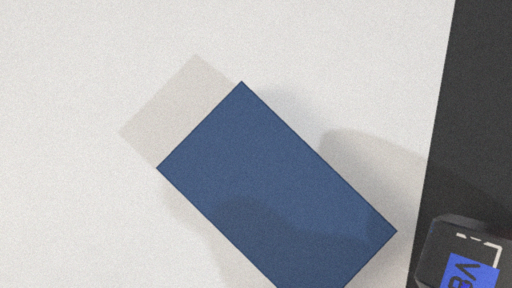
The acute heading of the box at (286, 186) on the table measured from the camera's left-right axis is 44°.
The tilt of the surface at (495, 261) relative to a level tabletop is 40°.
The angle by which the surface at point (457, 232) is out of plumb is 24°.
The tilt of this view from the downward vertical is 4°.
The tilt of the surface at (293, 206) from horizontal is 0°.
